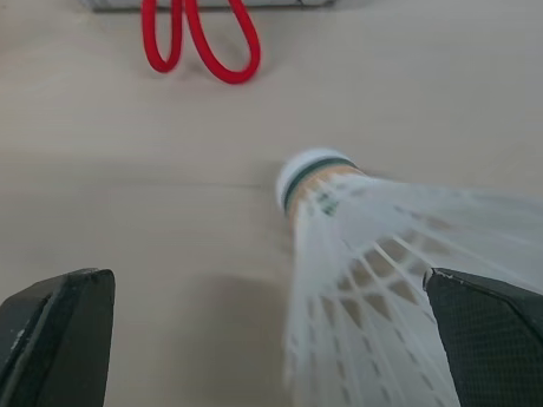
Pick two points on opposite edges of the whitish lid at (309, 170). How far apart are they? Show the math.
Actual size: about 2.5 cm
Opposite edges: (276, 192), (339, 152)
Size in pixels = sqrt((339 - 276)^2 + (192 - 152)^2) = 75 px
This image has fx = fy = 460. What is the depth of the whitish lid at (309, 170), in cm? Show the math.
Distance = focal length * actual size / size in pixels = 460 * 2.5 / 75 = 15.3 cm
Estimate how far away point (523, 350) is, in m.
0.068
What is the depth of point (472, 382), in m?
0.082
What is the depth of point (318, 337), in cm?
12.1
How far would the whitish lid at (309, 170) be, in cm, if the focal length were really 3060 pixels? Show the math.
Distance = focal length * actual size / size in pixels = 3060 * 2.5 / 75 = 102.0 cm
